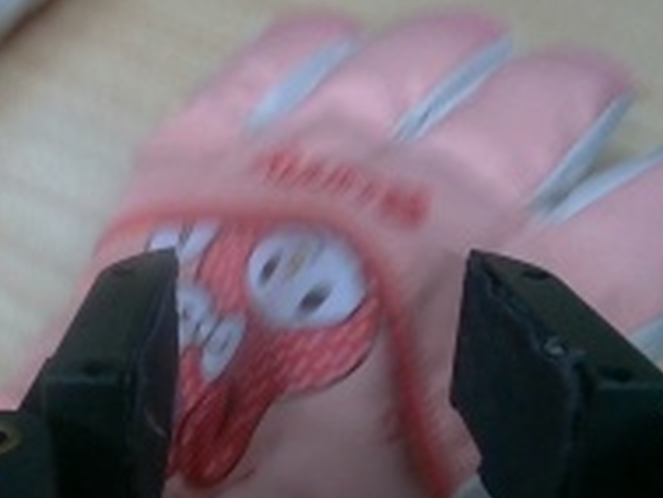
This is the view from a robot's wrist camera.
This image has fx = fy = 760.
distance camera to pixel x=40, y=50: 19.0 centimeters.
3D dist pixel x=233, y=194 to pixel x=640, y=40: 13.2 centimeters.
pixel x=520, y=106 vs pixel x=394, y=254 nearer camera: Pixel x=394, y=254.
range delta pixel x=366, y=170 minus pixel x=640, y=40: -6.7 centimeters.
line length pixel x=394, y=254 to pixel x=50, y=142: 9.3 centimeters.
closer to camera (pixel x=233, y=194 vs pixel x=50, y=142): Pixel x=233, y=194.
